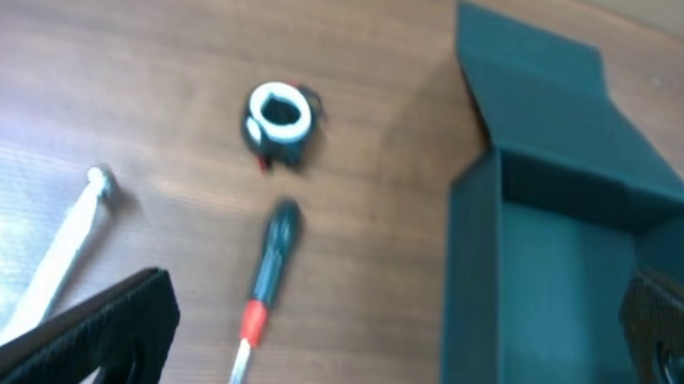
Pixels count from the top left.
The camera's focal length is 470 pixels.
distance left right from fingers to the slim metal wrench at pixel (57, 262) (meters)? Left: 0.210 metres.
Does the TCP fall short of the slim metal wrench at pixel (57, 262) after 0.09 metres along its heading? Yes.
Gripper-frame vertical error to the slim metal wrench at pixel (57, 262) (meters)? Down: 0.130 metres.
